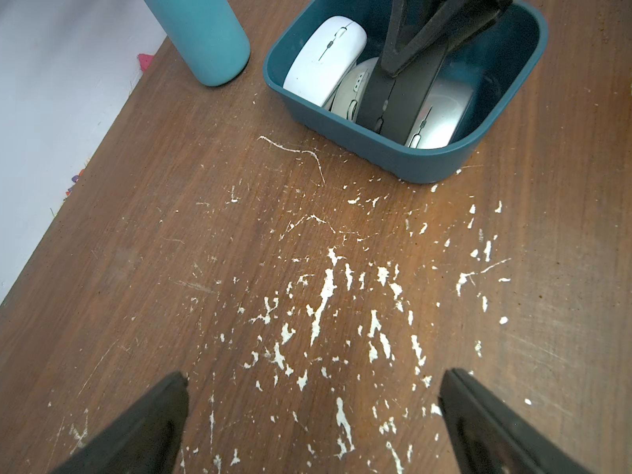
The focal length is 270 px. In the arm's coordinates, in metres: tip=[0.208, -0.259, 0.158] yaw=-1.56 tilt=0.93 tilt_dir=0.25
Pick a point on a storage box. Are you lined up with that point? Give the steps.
Storage box: pixel (493, 63)
Spot straight below the gripper: (361, 371)
Error right in the picture ~ 0.156 m
Error up in the picture ~ 0.258 m
Picture right, in the arm's axes = (cos(yaw), sin(yaw)) = (cos(-1.56), sin(-1.56)) = (0.011, -1.000)
Picture up, in the arm's axes = (-sin(yaw), cos(yaw)) = (1.000, 0.011)
Move = error right * picture right + error up * picture up = 0.156 * (0.011, -1.000) + 0.258 * (1.000, 0.011) = (0.260, -0.153) m
New position = tip + move = (0.208, -0.259) + (0.260, -0.153) = (0.468, -0.412) m
Distance to move = sqrt(0.260**2 + (-0.153)**2) = 0.302 m
Lined up (within 0.02 m)? 0.302 >= 0.02, so no
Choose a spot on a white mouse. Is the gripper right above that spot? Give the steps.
White mouse: pixel (330, 51)
Spot straight below the gripper: (361, 371)
Error right in the picture ~ 0.000 m
Error up in the picture ~ 0.295 m
Picture right, in the arm's axes = (cos(yaw), sin(yaw)) = (cos(-1.56), sin(-1.56)) = (0.011, -1.000)
Picture up, in the arm's axes = (-sin(yaw), cos(yaw)) = (1.000, 0.011)
Move = error right * picture right + error up * picture up = 0.000 * (0.011, -1.000) + 0.295 * (1.000, 0.011) = (0.295, 0.003) m
New position = tip + move = (0.208, -0.259) + (0.295, 0.003) = (0.503, -0.256) m
Distance to move = sqrt(0.295**2 + 0.003**2) = 0.295 m
Lined up (within 0.02 m)? 0.295 >= 0.02, so no
